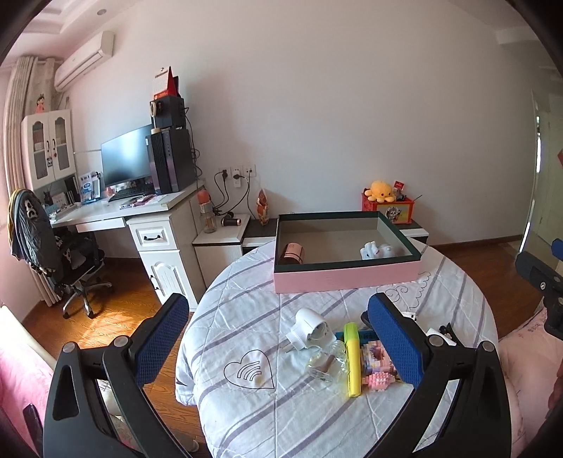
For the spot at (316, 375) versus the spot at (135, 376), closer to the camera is the spot at (135, 376).
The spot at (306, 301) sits 35 centimeters from the camera.
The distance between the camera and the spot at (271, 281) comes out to 41 centimeters.
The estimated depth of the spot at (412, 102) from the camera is 113 centimeters.
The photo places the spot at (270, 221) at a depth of 149 centimeters.
